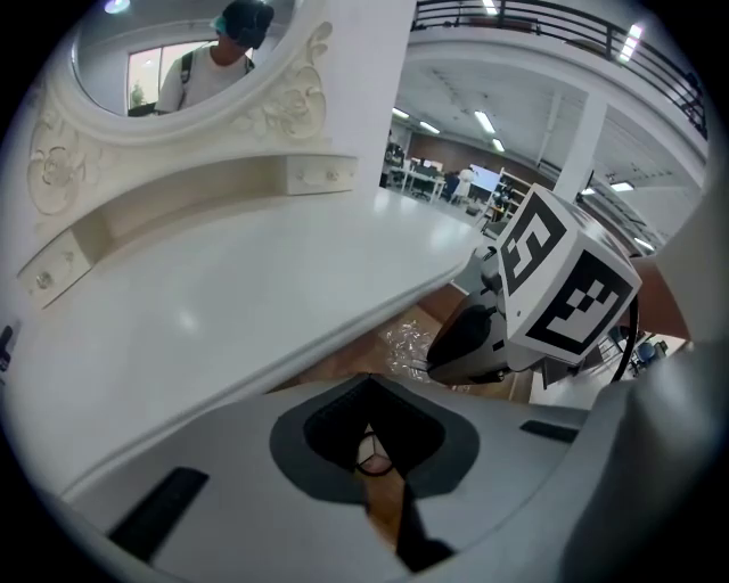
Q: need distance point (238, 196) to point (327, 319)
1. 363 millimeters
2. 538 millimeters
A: 1.
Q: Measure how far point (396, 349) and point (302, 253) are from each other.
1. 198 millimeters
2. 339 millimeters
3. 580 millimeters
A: 1.
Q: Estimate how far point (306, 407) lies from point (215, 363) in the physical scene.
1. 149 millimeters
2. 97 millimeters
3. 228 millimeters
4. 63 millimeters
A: 4.
